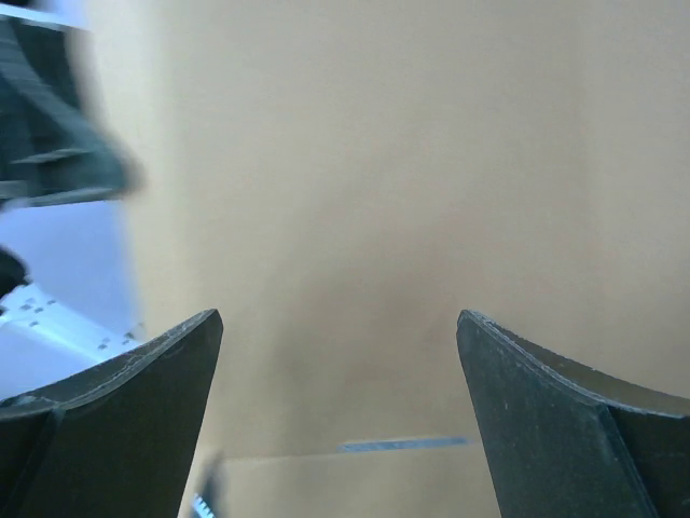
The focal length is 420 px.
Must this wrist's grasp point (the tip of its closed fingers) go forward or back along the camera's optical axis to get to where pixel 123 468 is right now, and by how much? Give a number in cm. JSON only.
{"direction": "back", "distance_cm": 6.5}

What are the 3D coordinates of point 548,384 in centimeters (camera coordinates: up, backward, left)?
(-2.5, -8.4, -4.1)

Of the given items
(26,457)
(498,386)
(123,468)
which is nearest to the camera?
(26,457)

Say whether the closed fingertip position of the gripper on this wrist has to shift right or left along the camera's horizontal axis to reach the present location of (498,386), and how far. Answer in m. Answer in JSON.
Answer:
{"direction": "right", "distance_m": 0.043}

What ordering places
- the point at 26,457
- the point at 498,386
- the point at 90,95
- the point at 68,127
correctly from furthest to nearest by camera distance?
the point at 90,95
the point at 68,127
the point at 498,386
the point at 26,457

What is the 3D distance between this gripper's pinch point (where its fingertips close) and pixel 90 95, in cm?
19.5

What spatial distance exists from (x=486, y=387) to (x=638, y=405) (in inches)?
2.15

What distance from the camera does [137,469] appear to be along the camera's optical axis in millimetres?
89

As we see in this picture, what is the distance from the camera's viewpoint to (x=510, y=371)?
0.102 meters

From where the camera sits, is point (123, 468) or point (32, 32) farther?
point (32, 32)

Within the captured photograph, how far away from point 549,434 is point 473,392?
4.8 centimetres

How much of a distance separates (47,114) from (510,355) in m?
0.236

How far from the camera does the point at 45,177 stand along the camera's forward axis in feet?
0.718

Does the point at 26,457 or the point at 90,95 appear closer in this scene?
the point at 26,457

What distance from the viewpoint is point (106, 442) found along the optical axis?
0.077 metres

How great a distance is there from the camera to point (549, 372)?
0.088 meters

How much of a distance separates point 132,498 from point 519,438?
86 mm

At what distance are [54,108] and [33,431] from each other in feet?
0.676

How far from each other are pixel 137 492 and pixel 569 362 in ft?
0.324

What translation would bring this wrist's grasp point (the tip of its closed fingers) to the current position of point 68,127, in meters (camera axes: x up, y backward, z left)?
(0.086, -0.058, 0.134)

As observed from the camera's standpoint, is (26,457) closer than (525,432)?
Yes

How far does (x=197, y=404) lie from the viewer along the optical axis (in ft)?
0.416

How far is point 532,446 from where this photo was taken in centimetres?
9.1

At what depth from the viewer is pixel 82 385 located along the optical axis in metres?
0.083

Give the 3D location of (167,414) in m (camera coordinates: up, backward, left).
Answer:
(-0.039, -0.104, 0.044)

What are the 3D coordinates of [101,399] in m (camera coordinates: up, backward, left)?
(-0.026, -0.077, 0.044)

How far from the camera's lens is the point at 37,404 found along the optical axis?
0.071 meters
